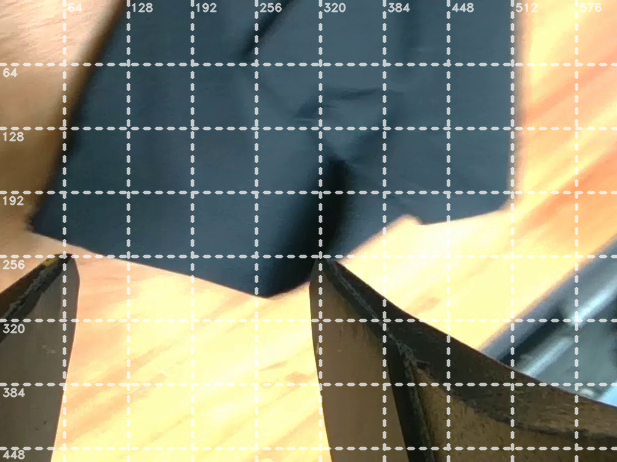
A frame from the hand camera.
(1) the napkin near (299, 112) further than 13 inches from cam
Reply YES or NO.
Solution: NO
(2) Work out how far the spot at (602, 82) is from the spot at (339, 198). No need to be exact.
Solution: 6 inches
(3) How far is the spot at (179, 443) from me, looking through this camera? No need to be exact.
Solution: 9 inches
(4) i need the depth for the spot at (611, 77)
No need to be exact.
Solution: 12 inches
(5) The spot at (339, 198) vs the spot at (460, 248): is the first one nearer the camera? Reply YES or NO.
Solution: YES
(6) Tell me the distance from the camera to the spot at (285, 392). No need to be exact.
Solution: 10 inches
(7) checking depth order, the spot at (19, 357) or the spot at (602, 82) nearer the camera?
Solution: the spot at (19, 357)
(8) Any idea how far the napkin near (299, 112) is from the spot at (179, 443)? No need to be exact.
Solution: 5 inches
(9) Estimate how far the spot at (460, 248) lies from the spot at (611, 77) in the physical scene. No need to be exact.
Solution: 4 inches
